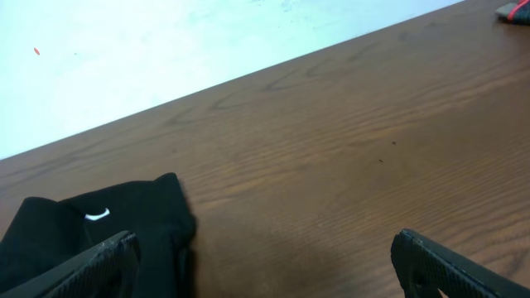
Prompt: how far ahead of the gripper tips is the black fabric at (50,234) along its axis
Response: 12.6 cm

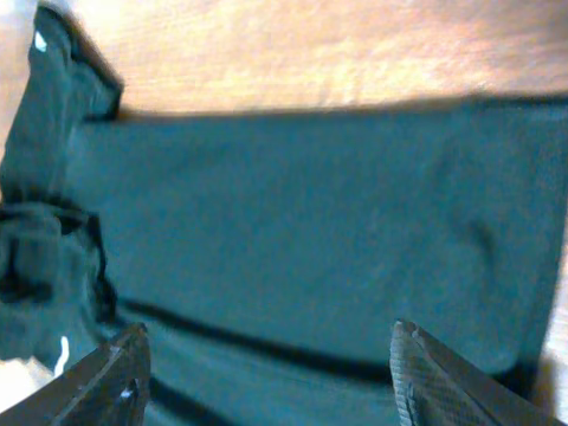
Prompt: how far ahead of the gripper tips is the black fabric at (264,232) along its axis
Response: 17.5 cm

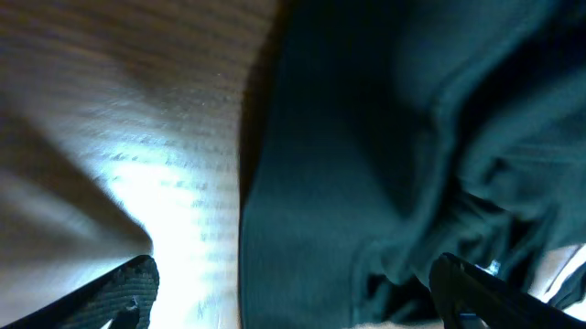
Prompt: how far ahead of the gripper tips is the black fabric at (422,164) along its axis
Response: 3.9 cm

